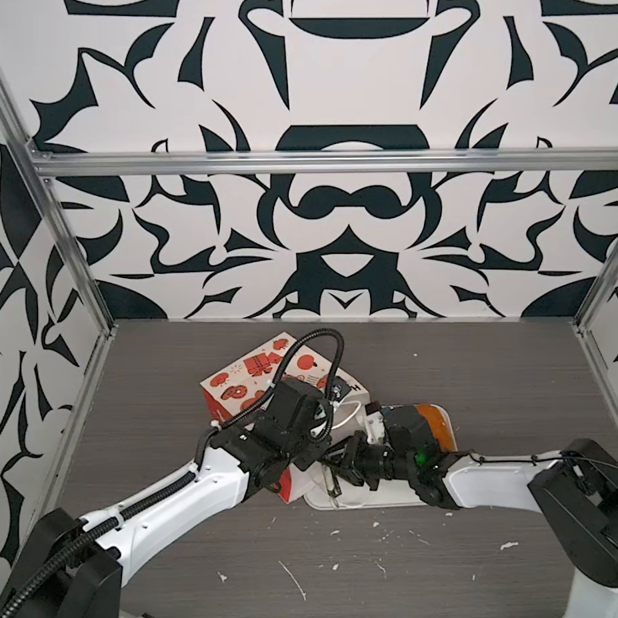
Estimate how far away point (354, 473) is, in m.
0.831
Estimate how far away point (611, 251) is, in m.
1.125
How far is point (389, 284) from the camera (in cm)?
119.6
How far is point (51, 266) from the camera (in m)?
1.048
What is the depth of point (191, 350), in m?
1.248
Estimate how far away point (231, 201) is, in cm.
103.4
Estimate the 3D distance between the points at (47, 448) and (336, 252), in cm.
73.2
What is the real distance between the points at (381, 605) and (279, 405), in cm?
41.1
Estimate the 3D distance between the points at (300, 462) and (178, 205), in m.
0.615
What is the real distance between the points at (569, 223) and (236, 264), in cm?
72.8
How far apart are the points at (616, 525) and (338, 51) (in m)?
0.798
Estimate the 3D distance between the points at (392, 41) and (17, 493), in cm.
102.3
